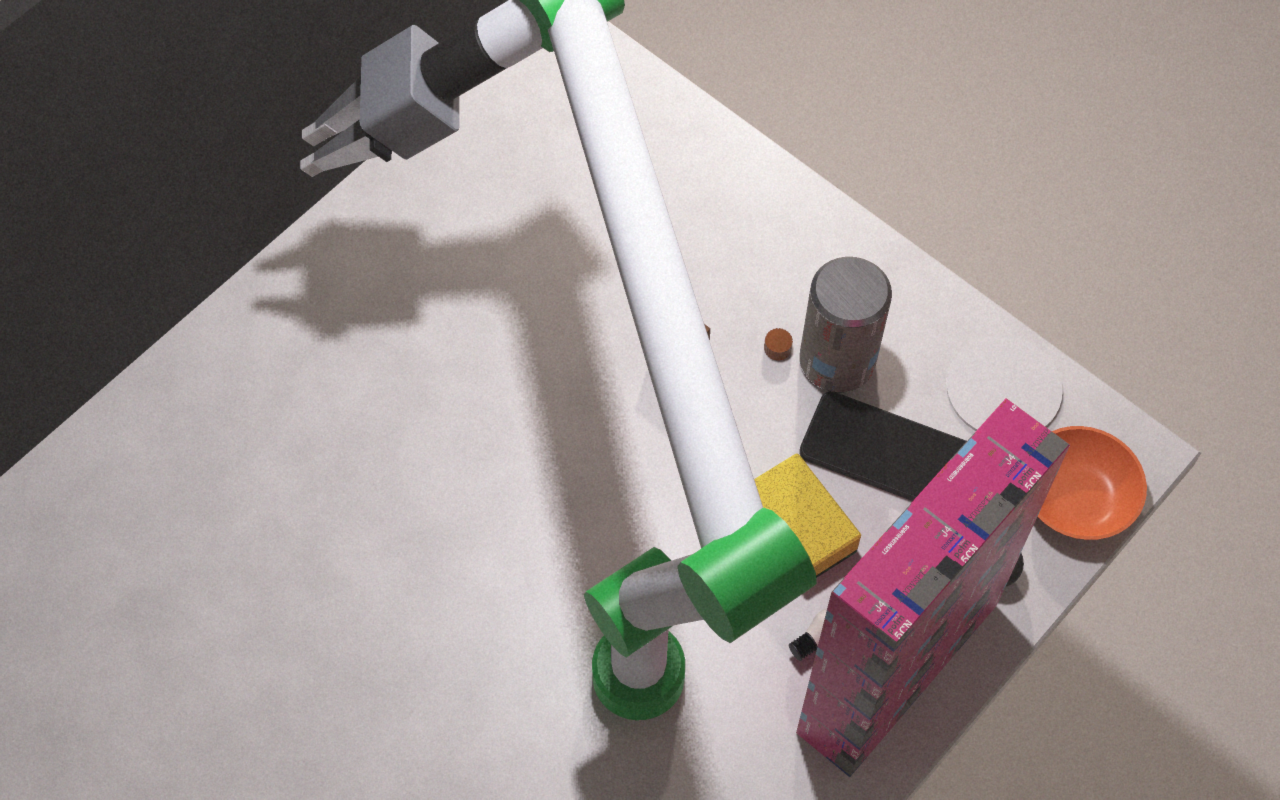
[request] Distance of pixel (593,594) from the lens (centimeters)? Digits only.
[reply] 142
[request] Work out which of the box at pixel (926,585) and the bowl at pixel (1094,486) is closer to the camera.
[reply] box
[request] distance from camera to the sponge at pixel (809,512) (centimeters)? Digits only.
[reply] 161
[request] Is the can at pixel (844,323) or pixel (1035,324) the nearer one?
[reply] can at pixel (844,323)
